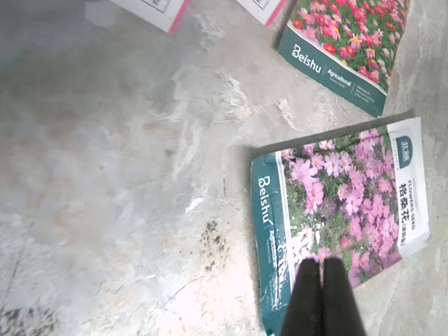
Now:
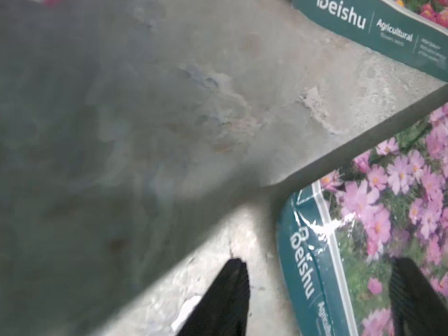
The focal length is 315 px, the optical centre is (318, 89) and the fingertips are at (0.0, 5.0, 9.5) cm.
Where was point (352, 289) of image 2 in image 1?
[292, 227]
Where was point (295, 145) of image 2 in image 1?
[270, 129]
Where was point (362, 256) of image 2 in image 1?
[302, 208]
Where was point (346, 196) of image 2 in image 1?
[296, 165]
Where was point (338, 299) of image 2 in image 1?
[283, 232]
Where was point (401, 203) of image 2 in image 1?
[332, 182]
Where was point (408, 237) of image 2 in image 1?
[336, 208]
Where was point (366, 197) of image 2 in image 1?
[308, 170]
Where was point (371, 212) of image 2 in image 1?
[311, 181]
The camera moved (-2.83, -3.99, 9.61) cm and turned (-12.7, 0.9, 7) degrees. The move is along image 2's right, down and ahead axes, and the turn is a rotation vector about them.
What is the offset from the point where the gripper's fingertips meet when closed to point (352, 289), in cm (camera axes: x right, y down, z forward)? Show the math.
Match in image 1: (292, 227)
Lens distortion: small
Corrected for the turn = (292, 227) rotated by (12.7, -0.9, -7) degrees = (301, 152)
Parallax in y = 152 - 289 = -137 px
Pixels from centre = 152 - 89 = 63 px
Depth = (focal length * move down - pixels from centre * move ahead) / parallax = (315 * (-3.99) - 63 * 9.61) / (-137) = (-1256.85 - 605.43) / (-137) = -1862.28 / (-137) = 13.6 cm
Right of the camera ≈ 1.4 cm
Down from the camera ≈ 8.1 cm
From the fingertips = (right, down, depth) - fingertips = (1.4, 8.1, 13.6) - (0.0, 5.0, 9.5) = (1.4, 3.1, 4.1) cm
Is that point where the fingertips would close? no
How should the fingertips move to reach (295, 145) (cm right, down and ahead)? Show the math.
Match in image 1: (270, 129)
Lens distortion: small
Corrected for the turn = (270, 129) rotated by (12.7, -0.9, -7) degrees = (266, 65)
Parallax in y = 65 - 145 = -80 px
Pixels from centre = 65 - 89 = -24 px
Depth = (focal length * move down - pixels from centre * move ahead) / parallax = (315 * (-3.99) - (-24) * 9.61) / (-80) = (-1256.85 - (-230.64)) / (-80) = -1026.21 / (-80) = 12.8 cm
Right of the camera = (x - centre x) * depth / focal length = (295 - 318) * 12.8 / 315 = -0.9 cm
Down from the camera = (y - centre y) * depth / focal length = (145 - 89) * 12.8 / 315 = 2.3 cm
From the fingertips = (right, down, depth) - fingertips = (-0.9, 2.3, 12.8) - (0.0, 5.0, 9.5) = (-0.9, -2.7, 3.3) cm
Is that point where the fingertips would close? no
